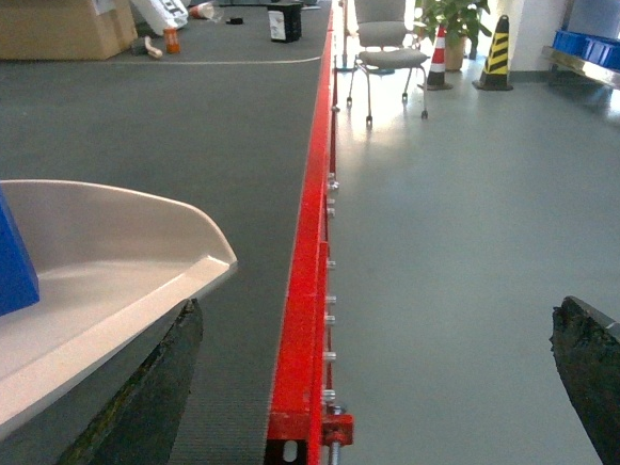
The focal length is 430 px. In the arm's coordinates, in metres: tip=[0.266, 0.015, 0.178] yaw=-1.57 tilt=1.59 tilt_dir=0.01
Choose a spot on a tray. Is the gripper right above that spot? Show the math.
Tray: at (113, 272)
Where the gripper would land: below the picture
Error right in the picture ≈ -0.144 m
Error up in the picture ≈ 0.124 m
Picture right, in the arm's axes = (cos(yaw), sin(yaw)) = (cos(-1.57), sin(-1.57)) = (0.001, -1.000)
Picture up, in the arm's axes = (-sin(yaw), cos(yaw)) = (1.000, 0.001)
Move = error right × picture right + error up × picture up = -0.144 × (0.001, -1.000) + 0.124 × (1.000, 0.001) = (0.124, 0.144) m
Target = tip + move = (0.266, 0.015) + (0.124, 0.144) = (0.390, 0.159) m
Length of the move = √(0.124² + 0.144²) = 0.190 m
Lined up (within 0.02 m)? 0.190 ≥ 0.02, so no
